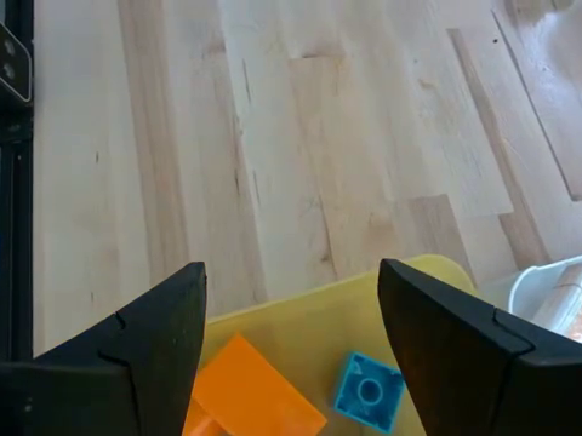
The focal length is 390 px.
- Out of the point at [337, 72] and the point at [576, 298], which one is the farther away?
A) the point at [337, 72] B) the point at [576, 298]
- A)
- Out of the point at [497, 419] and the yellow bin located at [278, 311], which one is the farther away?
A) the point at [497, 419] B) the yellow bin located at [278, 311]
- B)
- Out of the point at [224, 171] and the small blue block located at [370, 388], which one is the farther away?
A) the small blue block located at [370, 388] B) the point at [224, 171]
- B)
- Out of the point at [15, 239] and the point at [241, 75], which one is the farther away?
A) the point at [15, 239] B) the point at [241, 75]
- B)
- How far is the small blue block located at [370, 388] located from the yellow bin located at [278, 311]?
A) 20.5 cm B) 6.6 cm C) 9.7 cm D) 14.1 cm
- B)
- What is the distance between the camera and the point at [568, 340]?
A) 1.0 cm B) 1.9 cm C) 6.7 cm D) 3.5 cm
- C)
